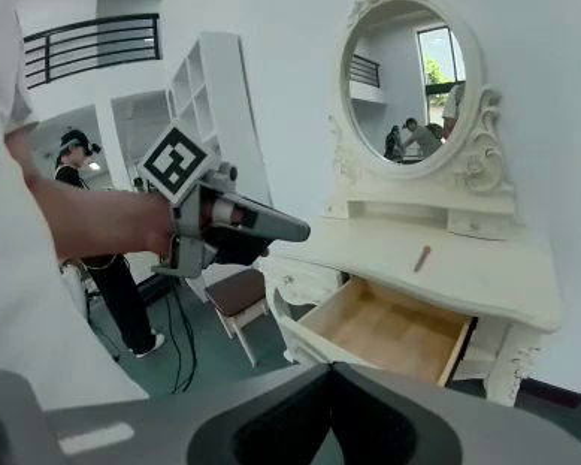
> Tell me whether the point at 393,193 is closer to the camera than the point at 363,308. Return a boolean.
False
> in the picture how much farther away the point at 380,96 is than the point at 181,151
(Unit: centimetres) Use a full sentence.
The depth of the point at 380,96 exceeds that of the point at 181,151 by 55 cm.
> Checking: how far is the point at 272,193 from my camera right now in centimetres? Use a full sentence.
The distance from the camera to the point at 272,193 is 159 cm.
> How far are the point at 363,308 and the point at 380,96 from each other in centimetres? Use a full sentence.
A string stretched from the point at 363,308 to the point at 380,96 would measure 78 cm.
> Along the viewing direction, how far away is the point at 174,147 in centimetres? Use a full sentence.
The z-distance from the camera to the point at 174,147 is 22 cm.
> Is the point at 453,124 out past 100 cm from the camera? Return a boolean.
False
